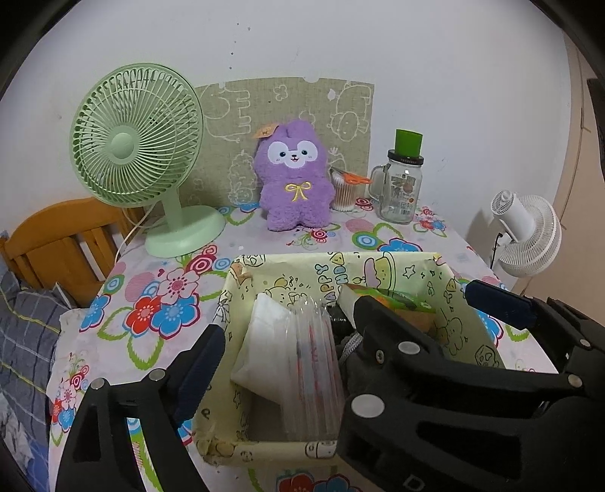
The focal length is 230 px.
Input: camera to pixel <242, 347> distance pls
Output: around 156 millimeters
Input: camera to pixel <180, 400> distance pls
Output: around 62 millimeters
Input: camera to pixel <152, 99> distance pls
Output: around 182 millimeters
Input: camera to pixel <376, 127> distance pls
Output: around 445 millimeters
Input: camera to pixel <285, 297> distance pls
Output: around 205 millimeters
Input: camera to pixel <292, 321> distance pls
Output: around 189 millimeters
